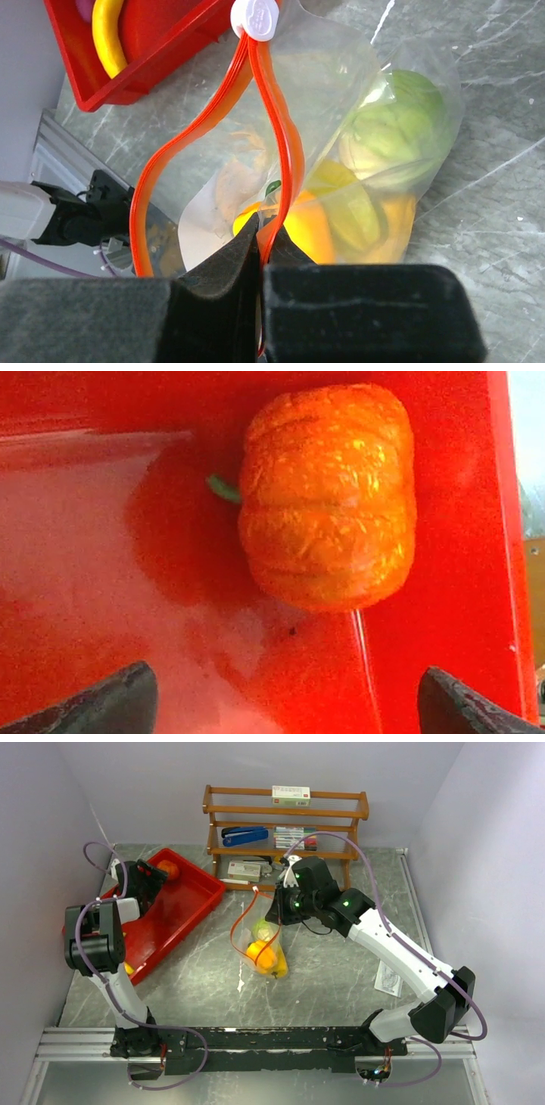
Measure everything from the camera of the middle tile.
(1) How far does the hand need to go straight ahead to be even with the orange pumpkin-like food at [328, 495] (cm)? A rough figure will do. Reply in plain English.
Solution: For the fingertips to be even with the orange pumpkin-like food at [328, 495], the arm must advance 4 cm.
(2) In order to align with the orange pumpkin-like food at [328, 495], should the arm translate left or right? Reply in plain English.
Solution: To line up with the orange pumpkin-like food at [328, 495], the gripper must shift right.
